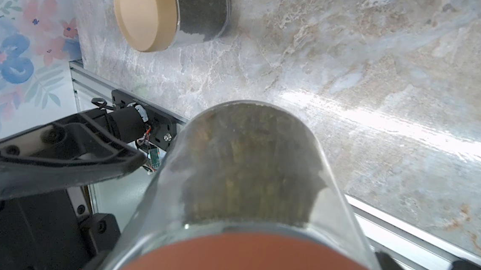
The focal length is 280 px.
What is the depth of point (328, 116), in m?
0.319
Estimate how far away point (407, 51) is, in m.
0.254
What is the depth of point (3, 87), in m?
0.636
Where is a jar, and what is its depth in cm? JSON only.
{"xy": [171, 4], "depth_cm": 28.2}
